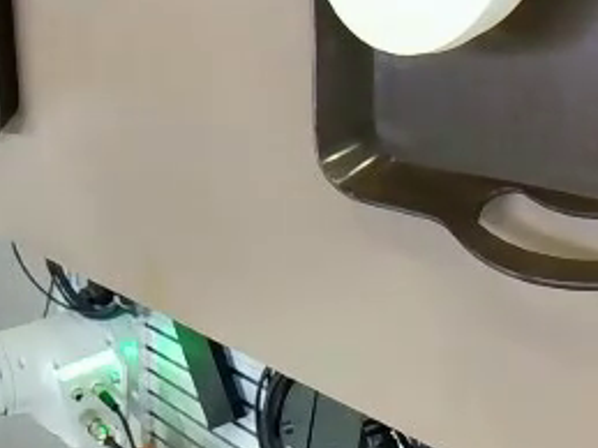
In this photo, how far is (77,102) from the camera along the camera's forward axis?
0.716m

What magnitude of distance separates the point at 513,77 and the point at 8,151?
0.652 m

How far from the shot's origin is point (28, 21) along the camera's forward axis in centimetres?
77.0

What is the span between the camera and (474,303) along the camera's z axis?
40.4 cm

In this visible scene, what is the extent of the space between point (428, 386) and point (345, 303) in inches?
2.85

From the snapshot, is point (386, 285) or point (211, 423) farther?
point (211, 423)

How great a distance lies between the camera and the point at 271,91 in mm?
503

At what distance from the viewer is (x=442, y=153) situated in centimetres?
40.4

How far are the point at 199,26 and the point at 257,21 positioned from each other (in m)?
0.064

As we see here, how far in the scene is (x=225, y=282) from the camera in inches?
22.61

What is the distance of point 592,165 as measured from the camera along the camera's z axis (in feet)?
1.111

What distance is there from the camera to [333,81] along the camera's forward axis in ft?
1.405

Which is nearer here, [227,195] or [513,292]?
[513,292]

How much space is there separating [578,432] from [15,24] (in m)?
0.663

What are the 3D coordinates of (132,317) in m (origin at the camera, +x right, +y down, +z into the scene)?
(-0.202, 0.112, 1.003)

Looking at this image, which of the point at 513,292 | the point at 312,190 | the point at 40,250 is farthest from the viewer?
the point at 40,250

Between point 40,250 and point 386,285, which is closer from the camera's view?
point 386,285

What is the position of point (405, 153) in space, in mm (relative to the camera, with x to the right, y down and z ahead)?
(54, -36, 423)

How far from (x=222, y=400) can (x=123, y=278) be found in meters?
0.223

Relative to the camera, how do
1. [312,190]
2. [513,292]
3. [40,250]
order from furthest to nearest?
[40,250] → [312,190] → [513,292]

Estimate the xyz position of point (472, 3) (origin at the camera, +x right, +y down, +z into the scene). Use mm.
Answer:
(65, -84, 306)

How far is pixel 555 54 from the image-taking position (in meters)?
0.344

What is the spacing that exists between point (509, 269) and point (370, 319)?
0.142m
